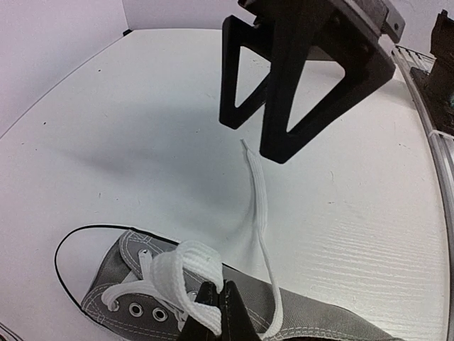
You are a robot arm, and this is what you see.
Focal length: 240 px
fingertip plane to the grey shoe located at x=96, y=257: 0.044 meters
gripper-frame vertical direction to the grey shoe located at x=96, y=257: down
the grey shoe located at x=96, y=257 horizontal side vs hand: left
